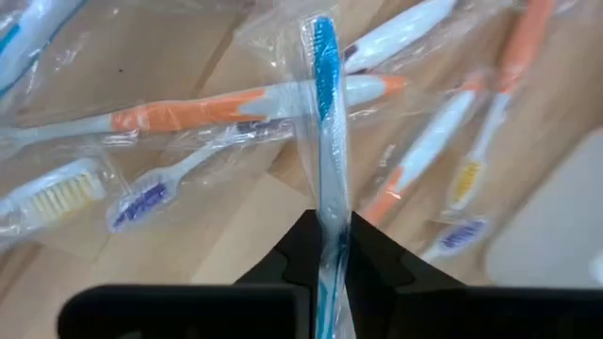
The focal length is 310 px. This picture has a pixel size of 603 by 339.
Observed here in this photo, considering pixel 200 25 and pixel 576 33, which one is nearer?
pixel 200 25

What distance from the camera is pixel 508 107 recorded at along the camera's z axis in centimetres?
16.7

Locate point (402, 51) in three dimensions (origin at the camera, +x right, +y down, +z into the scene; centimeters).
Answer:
(4.6, -5.4, 13.8)

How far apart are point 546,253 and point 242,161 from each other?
6.72 inches

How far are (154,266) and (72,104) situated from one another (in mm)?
80

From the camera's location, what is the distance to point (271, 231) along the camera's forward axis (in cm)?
15.8

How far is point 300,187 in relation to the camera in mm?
153

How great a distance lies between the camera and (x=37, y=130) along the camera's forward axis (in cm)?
11.6

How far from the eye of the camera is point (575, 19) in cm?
15.8

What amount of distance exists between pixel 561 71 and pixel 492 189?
7.4 cm

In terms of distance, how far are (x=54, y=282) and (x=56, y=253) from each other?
1.6 cm

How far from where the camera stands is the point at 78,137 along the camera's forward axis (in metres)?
0.120

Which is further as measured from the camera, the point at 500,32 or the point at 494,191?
the point at 494,191

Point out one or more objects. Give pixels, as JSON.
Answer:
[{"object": "blue wrapped toothbrush", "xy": [322, 141]}]

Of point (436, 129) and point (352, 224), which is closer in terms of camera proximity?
point (352, 224)

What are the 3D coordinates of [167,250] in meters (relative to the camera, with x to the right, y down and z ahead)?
(-0.065, 0.038, 0.147)

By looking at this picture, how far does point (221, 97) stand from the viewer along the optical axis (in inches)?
4.89

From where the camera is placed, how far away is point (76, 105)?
0.383ft
